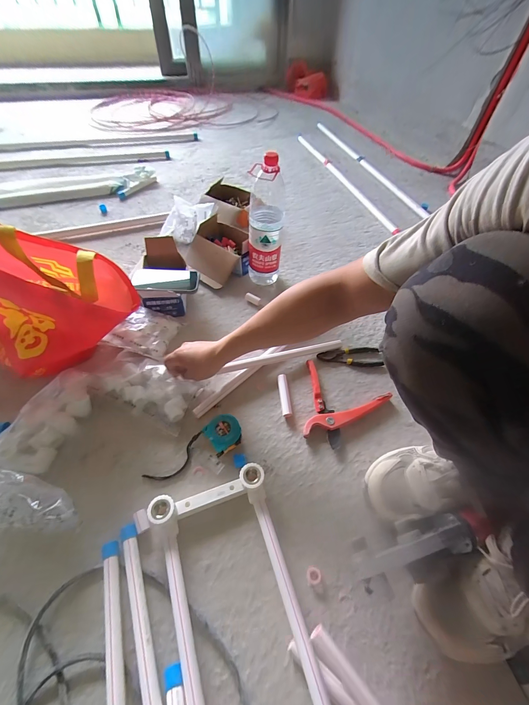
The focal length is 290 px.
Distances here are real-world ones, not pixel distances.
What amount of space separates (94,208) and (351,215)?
95.4 centimetres

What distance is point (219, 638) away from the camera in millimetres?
404

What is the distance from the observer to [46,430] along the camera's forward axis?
21.36 inches

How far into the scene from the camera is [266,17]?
1963 millimetres

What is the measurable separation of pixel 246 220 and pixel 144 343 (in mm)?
599

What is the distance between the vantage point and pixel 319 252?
948mm

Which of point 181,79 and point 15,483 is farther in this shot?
point 181,79

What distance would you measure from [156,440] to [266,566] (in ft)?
0.932

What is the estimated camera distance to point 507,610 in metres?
0.379

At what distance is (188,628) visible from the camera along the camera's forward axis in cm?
39.9

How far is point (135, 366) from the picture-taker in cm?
62.1

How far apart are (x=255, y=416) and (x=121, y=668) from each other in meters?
0.396

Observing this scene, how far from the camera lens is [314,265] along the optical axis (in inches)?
35.74

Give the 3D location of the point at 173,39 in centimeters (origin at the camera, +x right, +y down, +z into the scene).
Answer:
(-53.1, -181.9, 169.0)

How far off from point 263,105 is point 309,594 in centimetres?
234.0

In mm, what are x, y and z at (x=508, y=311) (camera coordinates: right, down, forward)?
(145, -25, 173)

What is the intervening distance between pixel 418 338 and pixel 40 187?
4.604 feet

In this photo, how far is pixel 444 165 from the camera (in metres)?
1.414

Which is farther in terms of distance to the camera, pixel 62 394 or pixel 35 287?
pixel 62 394

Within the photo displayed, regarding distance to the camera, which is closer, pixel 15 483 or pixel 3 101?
pixel 15 483

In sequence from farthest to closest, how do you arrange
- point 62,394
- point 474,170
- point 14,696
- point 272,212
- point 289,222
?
point 474,170 > point 289,222 > point 272,212 > point 62,394 > point 14,696

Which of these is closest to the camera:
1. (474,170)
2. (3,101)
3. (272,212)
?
(272,212)

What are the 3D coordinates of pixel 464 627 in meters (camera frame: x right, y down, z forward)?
(0.266, 0.366, 0.387)
